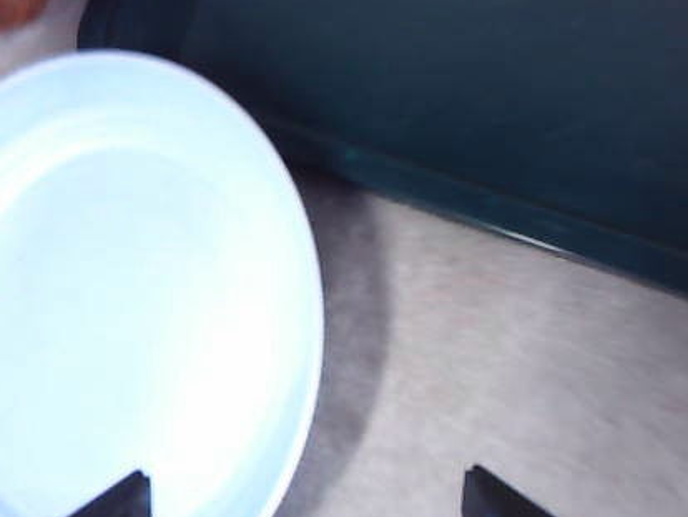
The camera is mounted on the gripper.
<question>To center the black tray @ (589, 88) on the gripper's axis, what sideways and vertical motion is required?</question>
<answer>8.1 centimeters right and 5.4 centimeters up</answer>
<question>In the direction the gripper is pointing, how far off is the black tray?</question>
<answer>around 12.0 centimeters</answer>
<question>Compared with the jaws, is the light-blue plate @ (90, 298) on the left or the right?</question>
<answer>left</answer>
<question>Along the approach direction, how far is the light-blue plate past the fingertips?</question>
<answer>around 15.5 centimeters</answer>
